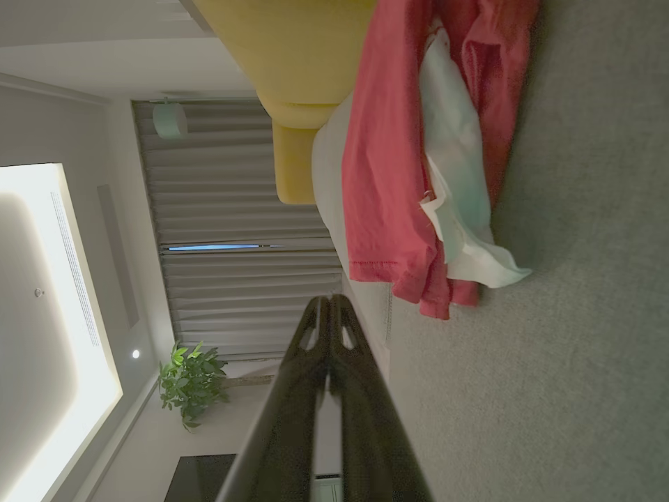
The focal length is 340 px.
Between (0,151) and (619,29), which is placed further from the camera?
(0,151)

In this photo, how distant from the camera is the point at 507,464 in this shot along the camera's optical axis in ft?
0.574

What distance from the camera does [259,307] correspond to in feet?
13.266

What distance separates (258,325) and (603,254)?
4199mm

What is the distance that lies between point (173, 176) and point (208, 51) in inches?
80.69

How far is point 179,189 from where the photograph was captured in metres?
3.615

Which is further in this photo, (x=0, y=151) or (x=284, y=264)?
(x=284, y=264)

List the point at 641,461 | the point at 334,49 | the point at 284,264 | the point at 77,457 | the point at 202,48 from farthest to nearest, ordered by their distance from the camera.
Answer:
the point at 284,264 → the point at 77,457 → the point at 202,48 → the point at 334,49 → the point at 641,461

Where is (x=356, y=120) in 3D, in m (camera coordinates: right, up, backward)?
(0.016, 0.098, -0.266)

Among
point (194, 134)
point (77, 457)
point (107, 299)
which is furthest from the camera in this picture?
point (194, 134)

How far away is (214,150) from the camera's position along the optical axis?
354.8cm

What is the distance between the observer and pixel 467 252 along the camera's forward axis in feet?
0.550

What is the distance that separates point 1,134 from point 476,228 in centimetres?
302.3

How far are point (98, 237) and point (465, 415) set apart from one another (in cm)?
368.7

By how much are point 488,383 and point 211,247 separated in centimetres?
389.2

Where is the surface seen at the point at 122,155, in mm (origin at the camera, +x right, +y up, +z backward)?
(-2102, 945, -3406)

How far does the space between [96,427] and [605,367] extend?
11.809ft

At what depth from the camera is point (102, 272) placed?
311.3 centimetres

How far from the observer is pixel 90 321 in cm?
281.2

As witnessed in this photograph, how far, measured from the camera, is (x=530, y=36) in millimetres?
163

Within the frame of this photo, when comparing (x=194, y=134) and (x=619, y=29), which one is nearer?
(x=619, y=29)

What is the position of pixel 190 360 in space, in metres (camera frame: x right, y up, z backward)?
(-1.457, -1.103, -3.352)

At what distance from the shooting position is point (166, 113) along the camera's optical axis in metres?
2.891
